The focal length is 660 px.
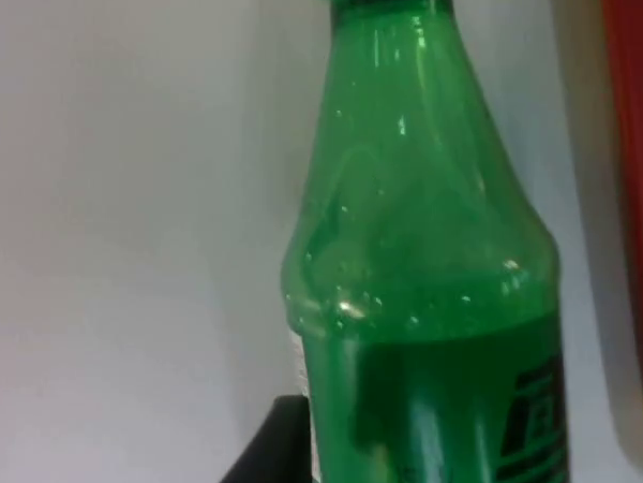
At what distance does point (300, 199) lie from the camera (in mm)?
169

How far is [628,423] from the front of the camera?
0.622ft

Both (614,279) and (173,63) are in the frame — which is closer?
(173,63)

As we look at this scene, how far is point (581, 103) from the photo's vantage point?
174 mm

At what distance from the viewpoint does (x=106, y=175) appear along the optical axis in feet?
0.54

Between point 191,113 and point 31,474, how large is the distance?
0.10 m

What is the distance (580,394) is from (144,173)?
13.4 centimetres

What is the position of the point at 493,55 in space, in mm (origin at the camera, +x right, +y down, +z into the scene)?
(44, -47, 170)

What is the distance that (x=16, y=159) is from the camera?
0.16 metres

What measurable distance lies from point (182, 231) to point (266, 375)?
0.04 m

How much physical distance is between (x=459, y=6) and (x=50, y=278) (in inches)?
4.82

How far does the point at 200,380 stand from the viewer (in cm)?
17.4

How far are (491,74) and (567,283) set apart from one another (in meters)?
0.06

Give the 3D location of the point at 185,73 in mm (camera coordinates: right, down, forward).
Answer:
(-33, -41, 162)

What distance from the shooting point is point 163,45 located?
0.528ft

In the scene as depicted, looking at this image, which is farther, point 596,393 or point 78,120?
point 596,393

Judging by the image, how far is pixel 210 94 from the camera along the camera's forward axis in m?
0.16

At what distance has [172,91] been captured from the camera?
16.3cm

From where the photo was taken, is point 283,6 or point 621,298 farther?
point 621,298

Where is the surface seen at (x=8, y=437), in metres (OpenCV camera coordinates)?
(-0.081, 0.051, 0.171)

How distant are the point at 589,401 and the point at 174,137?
136 millimetres
